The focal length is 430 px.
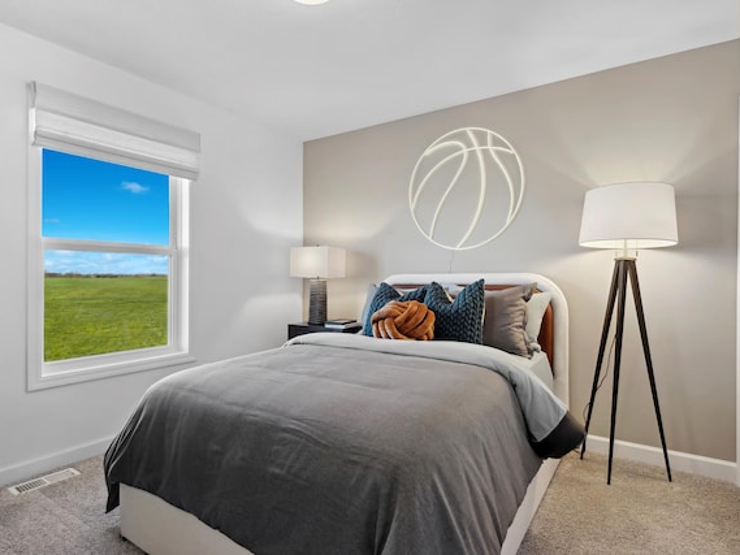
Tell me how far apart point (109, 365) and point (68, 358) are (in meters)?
0.24

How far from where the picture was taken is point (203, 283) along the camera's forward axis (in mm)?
3367

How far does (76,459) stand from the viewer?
2.63 metres

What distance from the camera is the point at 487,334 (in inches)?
97.5

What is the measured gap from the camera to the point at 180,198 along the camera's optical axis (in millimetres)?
3311

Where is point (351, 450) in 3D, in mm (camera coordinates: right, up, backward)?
(-51, -496, -1247)

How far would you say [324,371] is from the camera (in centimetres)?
186

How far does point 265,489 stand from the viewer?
1342mm

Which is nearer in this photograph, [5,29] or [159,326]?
[5,29]

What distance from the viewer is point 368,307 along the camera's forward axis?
9.82ft

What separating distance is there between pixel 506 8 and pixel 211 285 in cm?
269

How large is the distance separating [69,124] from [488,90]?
2651mm

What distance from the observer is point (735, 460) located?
2.32 m

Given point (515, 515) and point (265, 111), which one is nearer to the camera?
point (515, 515)

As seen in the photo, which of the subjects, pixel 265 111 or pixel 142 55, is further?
pixel 265 111

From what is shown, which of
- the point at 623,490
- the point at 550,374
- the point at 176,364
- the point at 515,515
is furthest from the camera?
the point at 176,364

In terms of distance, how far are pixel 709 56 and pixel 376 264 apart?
2.55 m

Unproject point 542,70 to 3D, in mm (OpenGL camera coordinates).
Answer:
(1104, 1318, -2734)

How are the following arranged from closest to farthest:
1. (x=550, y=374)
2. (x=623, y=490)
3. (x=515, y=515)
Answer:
(x=515, y=515) < (x=623, y=490) < (x=550, y=374)

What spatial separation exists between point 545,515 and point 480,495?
101 centimetres

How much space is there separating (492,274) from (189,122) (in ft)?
8.12

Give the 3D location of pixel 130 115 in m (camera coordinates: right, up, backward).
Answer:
(-1.54, 1.05, -2.84)

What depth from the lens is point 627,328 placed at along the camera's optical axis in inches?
104
